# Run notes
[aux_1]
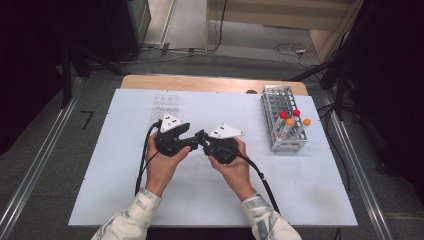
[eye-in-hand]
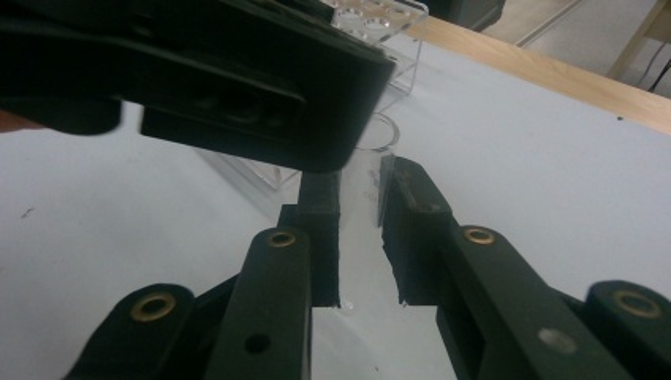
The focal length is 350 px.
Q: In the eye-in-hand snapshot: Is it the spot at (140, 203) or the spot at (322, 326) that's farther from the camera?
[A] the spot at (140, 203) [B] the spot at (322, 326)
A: A
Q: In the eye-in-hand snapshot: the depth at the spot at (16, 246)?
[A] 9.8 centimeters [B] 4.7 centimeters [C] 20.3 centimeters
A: C
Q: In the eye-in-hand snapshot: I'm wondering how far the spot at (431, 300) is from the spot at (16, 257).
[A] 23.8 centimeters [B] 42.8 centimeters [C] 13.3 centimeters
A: A
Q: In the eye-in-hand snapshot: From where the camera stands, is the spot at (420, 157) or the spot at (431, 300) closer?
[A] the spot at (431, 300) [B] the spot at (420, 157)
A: A
